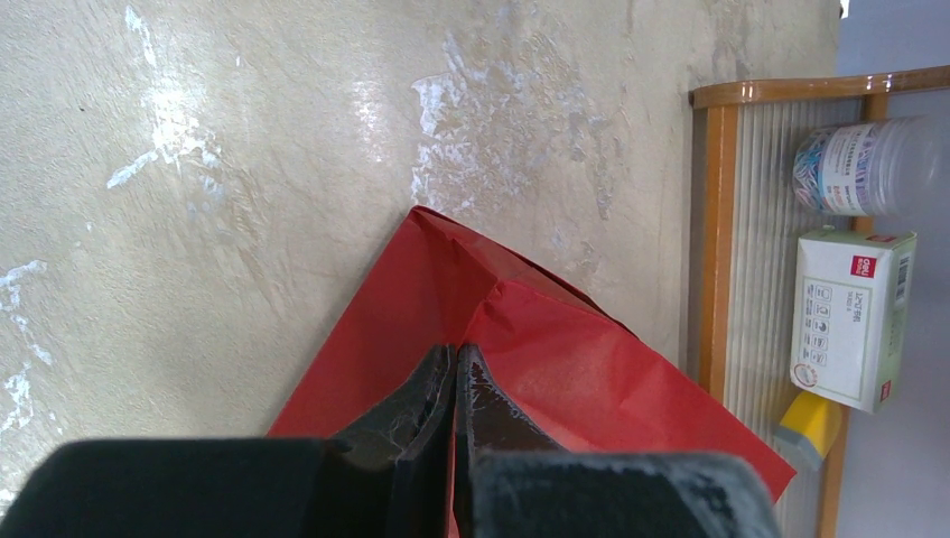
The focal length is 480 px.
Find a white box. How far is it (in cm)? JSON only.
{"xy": [853, 319], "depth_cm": 30.5}
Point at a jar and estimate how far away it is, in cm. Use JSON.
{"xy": [863, 168], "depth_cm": 27.5}
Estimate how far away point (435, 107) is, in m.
0.21
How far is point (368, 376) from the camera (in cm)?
18.2
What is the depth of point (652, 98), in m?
0.27
